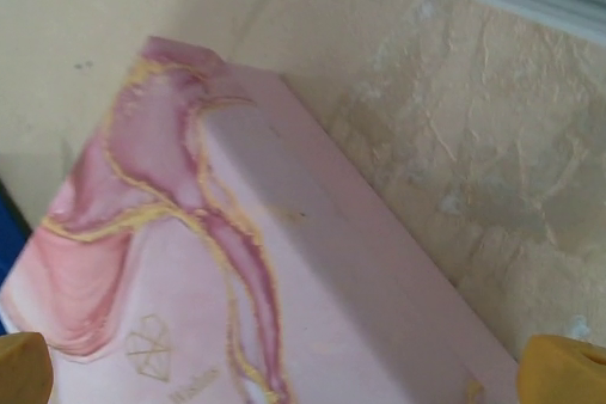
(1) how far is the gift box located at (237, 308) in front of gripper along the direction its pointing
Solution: About 3.3 cm along the axis.
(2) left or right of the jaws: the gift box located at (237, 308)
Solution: Should be left.
